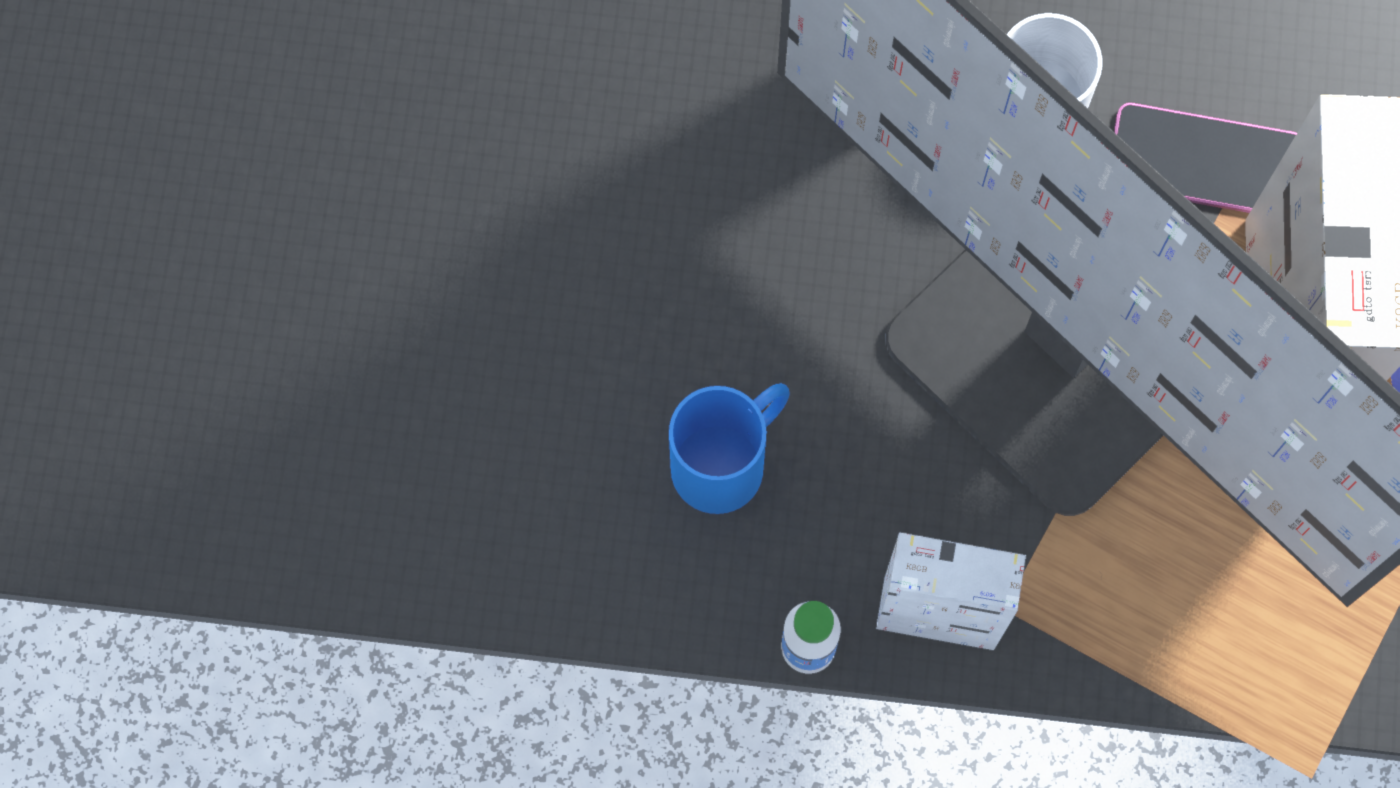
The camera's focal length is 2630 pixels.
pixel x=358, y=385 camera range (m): 2.12
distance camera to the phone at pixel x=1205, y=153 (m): 2.17
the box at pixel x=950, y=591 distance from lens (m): 1.91
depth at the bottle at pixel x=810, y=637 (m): 1.96
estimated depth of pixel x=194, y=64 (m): 2.20
